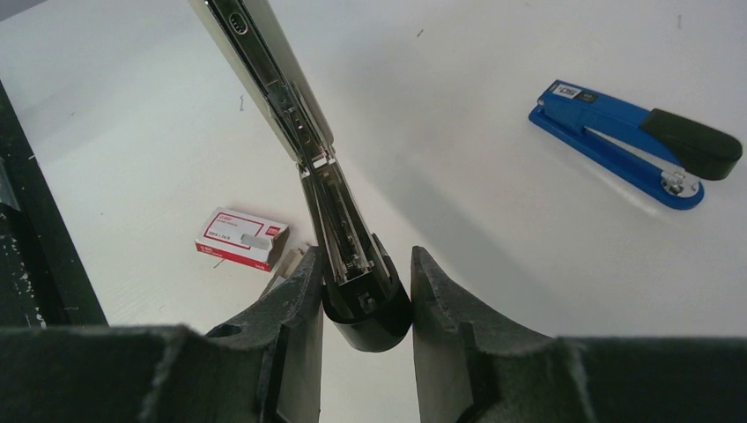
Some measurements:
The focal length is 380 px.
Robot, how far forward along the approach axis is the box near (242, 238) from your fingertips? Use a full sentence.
The axial distance from the jaws to the box near (242, 238) is 9.5 centimeters.

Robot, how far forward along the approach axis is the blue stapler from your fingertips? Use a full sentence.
The axial distance from the jaws to the blue stapler is 13.2 centimeters.

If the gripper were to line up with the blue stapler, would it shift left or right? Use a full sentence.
For alignment with the blue stapler, the direction of travel is right.

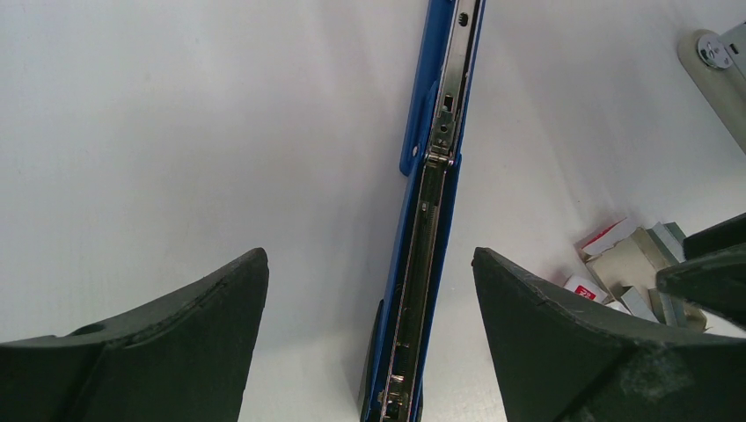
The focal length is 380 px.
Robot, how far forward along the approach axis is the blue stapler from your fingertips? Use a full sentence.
The axial distance from the jaws to the blue stapler is 6.9 centimeters.

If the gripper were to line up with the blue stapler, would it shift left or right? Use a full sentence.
For alignment with the blue stapler, the direction of travel is right.

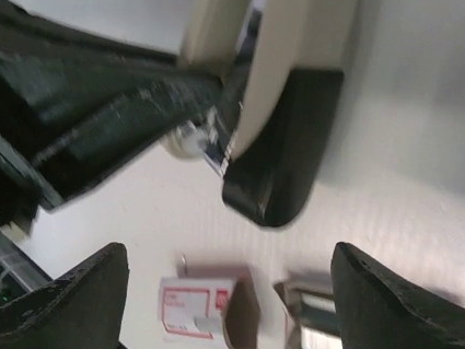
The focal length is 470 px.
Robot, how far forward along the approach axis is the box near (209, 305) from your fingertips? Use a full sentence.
The axial distance from the jaws to the box near (209, 305) is 3.1 centimeters.

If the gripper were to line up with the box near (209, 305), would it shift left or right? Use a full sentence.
For alignment with the box near (209, 305), the direction of travel is left.

